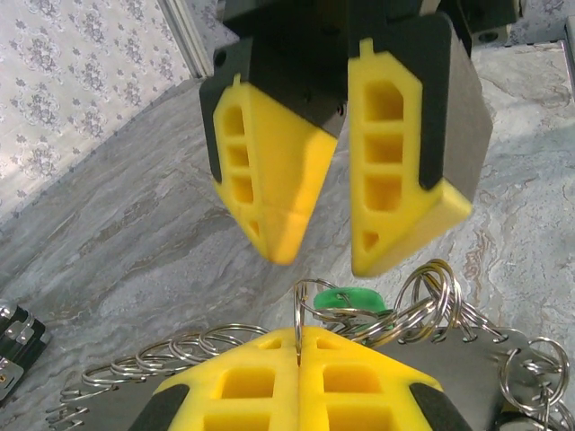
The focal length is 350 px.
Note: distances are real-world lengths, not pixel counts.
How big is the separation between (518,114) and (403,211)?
1.301ft

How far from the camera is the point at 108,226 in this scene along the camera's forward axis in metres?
0.450

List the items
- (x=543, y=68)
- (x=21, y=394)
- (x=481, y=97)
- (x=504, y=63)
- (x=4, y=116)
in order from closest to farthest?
(x=481, y=97) < (x=21, y=394) < (x=543, y=68) < (x=504, y=63) < (x=4, y=116)

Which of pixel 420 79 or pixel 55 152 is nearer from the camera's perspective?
pixel 420 79

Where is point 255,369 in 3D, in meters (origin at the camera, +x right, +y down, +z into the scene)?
(-0.007, 0.031, 0.071)

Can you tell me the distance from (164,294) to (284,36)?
11.24 inches

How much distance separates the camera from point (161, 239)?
402 millimetres

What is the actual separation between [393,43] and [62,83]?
689 millimetres

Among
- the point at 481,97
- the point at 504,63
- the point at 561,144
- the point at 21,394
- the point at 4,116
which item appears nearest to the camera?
the point at 481,97

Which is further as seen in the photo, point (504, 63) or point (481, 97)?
point (504, 63)

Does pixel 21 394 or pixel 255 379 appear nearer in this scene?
pixel 255 379

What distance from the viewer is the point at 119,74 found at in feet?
2.267

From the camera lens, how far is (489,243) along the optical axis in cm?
28.5

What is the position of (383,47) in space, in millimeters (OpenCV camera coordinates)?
(22, -41, 85)

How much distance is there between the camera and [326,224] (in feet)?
1.147

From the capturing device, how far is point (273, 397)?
6.0cm

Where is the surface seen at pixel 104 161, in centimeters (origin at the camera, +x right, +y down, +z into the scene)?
(-32.0, -9.4, 59.8)

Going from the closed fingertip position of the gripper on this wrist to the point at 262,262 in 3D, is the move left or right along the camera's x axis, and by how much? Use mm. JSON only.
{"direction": "left", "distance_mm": 29}

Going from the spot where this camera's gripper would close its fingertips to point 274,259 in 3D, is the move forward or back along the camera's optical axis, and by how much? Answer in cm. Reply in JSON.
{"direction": "forward", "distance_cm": 3.3}

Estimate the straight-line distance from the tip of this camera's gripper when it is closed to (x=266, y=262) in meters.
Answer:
0.243

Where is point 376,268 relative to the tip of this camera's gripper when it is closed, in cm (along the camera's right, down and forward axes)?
(2.3, -2.0, 0.9)

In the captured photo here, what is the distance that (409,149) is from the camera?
8.6cm

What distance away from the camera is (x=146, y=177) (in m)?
0.517

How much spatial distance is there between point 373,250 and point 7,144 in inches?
25.47

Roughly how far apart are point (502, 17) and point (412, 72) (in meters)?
0.043

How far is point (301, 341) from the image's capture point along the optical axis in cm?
8.0

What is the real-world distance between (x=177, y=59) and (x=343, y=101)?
78.8cm
